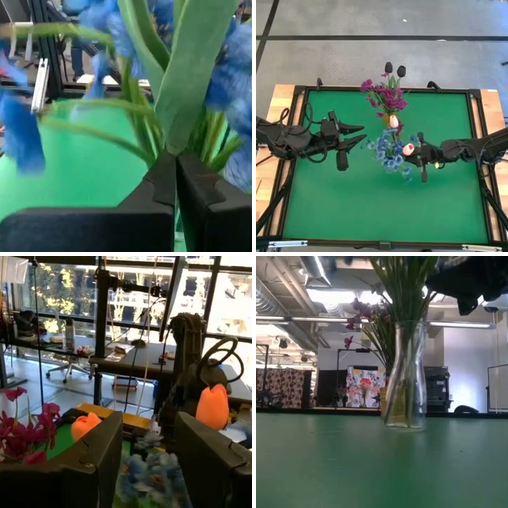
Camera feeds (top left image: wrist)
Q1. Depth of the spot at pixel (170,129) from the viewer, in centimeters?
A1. 9.8

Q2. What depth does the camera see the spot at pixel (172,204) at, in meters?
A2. 0.060

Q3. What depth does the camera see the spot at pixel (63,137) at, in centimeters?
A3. 49.1

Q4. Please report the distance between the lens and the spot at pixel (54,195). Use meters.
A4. 0.356

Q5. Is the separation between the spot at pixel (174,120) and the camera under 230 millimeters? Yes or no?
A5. yes

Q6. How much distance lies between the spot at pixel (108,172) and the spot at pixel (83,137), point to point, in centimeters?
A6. 12.8

